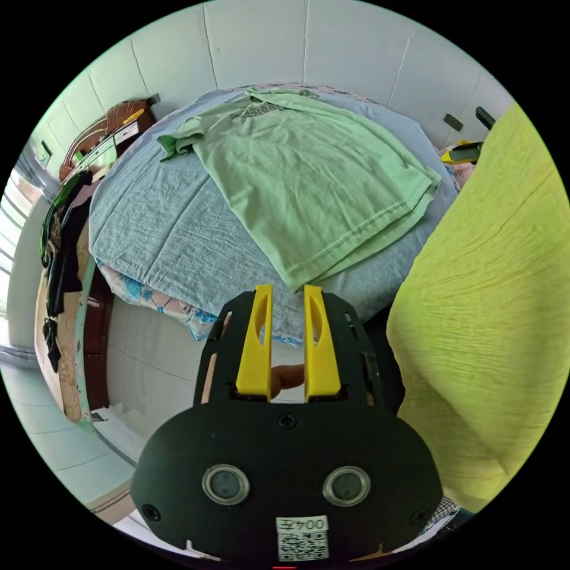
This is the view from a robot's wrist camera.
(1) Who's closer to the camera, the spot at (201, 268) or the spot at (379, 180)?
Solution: The spot at (201, 268) sits closer.
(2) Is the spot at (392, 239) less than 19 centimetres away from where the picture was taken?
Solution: No.
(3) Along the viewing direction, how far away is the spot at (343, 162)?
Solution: It's 40.7 centimetres away.
